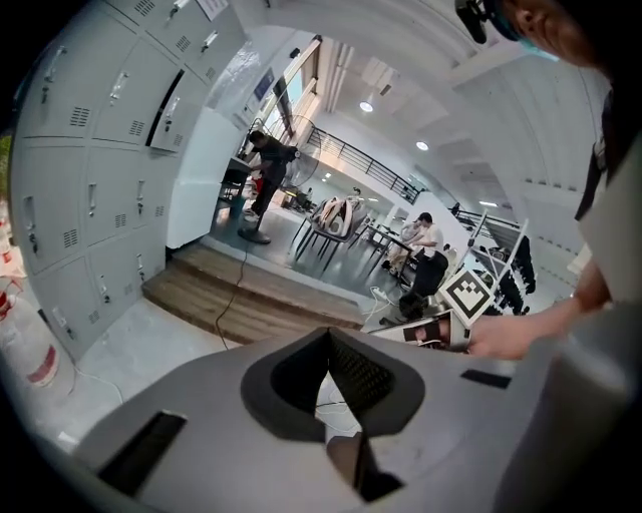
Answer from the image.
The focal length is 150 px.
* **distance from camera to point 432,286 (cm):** 157.4
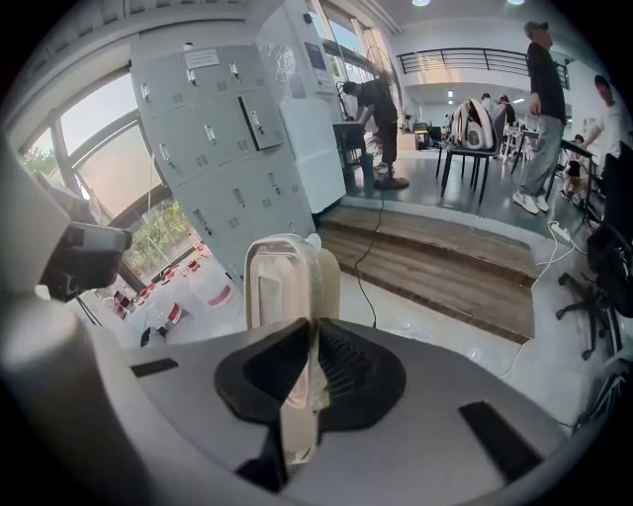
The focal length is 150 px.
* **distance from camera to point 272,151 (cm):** 99.1
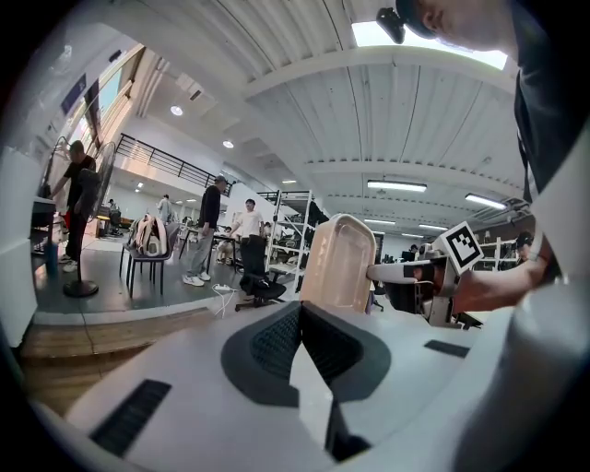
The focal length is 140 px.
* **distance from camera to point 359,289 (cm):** 21.4
